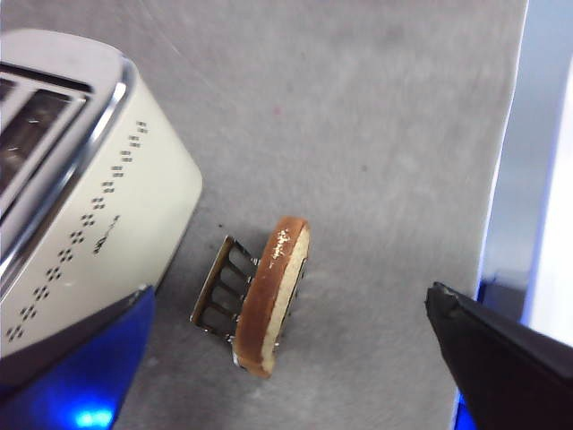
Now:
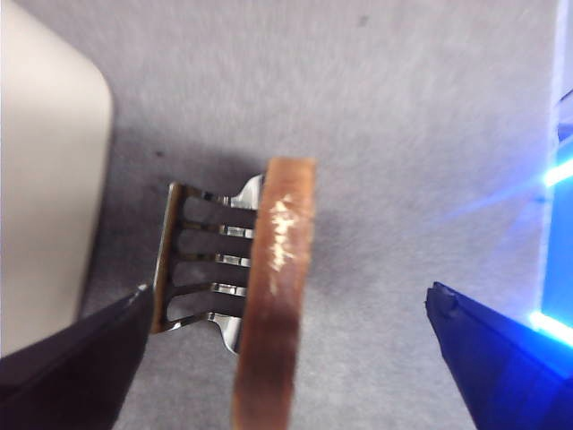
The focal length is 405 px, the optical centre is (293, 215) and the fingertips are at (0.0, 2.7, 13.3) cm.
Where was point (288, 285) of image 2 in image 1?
[278, 265]
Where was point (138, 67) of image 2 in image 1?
[221, 173]
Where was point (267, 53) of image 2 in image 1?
[302, 177]
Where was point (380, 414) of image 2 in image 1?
out of view
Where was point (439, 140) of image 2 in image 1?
[402, 246]
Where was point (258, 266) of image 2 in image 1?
[265, 255]
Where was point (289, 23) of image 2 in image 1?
[319, 163]
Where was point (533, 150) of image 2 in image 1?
[464, 264]
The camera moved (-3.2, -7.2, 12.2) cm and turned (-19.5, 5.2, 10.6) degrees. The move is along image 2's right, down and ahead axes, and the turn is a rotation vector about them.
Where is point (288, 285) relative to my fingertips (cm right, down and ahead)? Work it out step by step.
Same point in image 1: (278, 265)
Lens distortion: small
Corrected for the turn = (278, 265) rotated by (19.5, -5.2, -10.6) degrees = (237, 132)
Disparity in y = 132 - 285 = -153 px
Pixels from centre = 132 - 215 = -83 px
Depth = (focal length · move down - pixels from centre · move ahead) / disparity = (405 · (-7.2) - (-83) · 12.2) / (-153) = (-2916 - (-1012.6)) / (-153) = -1903.4 / (-153) = 12.4 cm
Right of the camera = (x - centre x) · depth / focal length = (288 - 293) · 12.4 / 405 = -0.2 cm
Down from the camera = (y - centre y) · depth / focal length = (285 - 215) · 12.4 / 405 = 2.1 cm
From the fingertips = (right, down, depth) - fingertips = (-0.2, 2.1, 12.4) - (0.0, 2.7, 13.3) = (-0.2, -0.6, -0.9) cm
Between the fingers? yes
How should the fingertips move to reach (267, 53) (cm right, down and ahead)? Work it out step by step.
Same point in image 1: (302, 177)
Lens distortion: small
Corrected for the turn = (302, 177) rotated by (19.5, -5.2, -10.6) degrees = (243, 30)
Disparity in x = 243 - 267 = -24 px
Pixels from centre = 243 - 293 = -50 px
Depth = (focal length · move right - pixels from centre · move ahead) / disparity = (405 · (-3.2) - (-50) · 12.2) / (-24) = (-1296 - (-610)) / (-24) = -686 / (-24) = 28.6 cm
Right of the camera = (x - centre x) · depth / focal length = (267 - 293) · 28.6 / 405 = -1.8 cm
Down from the camera = (y - centre y) · depth / focal length = (53 - 215) · 28.6 / 405 = -11.4 cm
From the fingertips = (right, down, depth) - fingertips = (-1.8, -11.4, 28.6) - (0.0, 2.7, 13.3) = (-1.8, -14.1, 15.3) cm
Between the fingers? no
